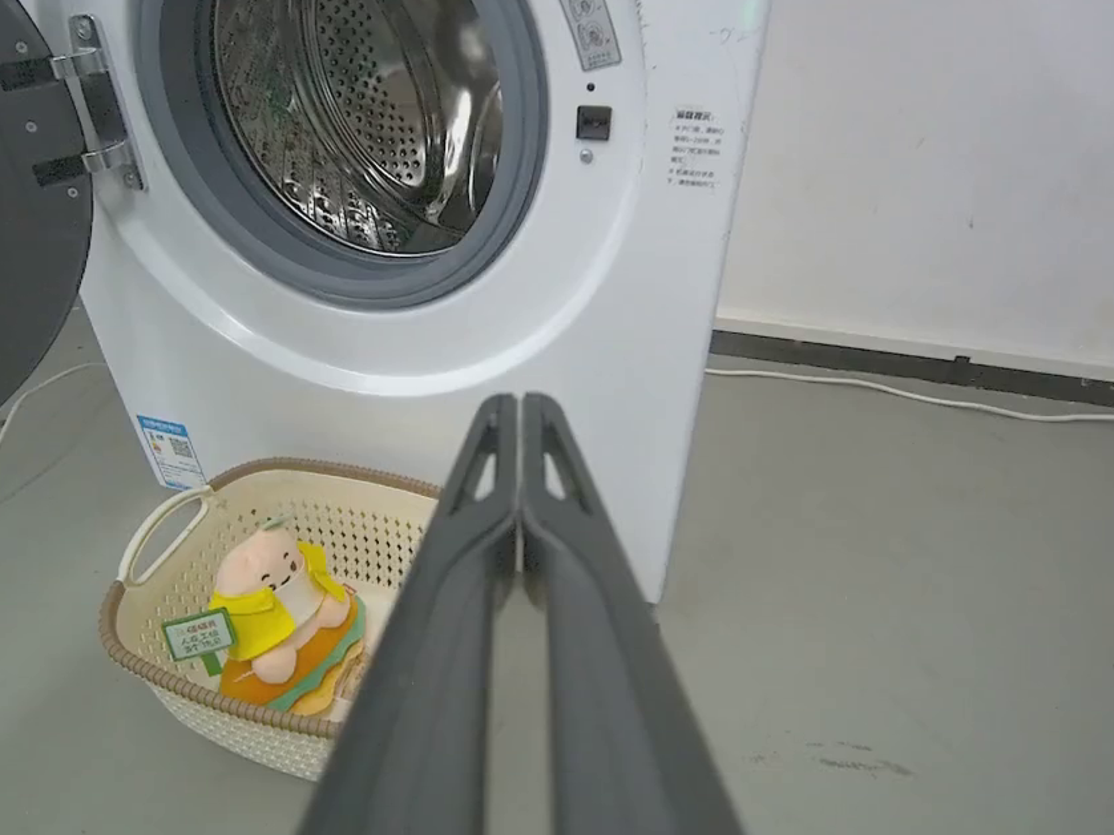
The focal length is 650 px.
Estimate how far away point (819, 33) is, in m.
0.80
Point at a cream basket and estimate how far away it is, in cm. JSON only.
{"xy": [355, 509], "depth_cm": 64.9}
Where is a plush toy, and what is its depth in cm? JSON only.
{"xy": [297, 612], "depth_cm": 54.7}
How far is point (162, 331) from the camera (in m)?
0.64
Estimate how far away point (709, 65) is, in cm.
37.6
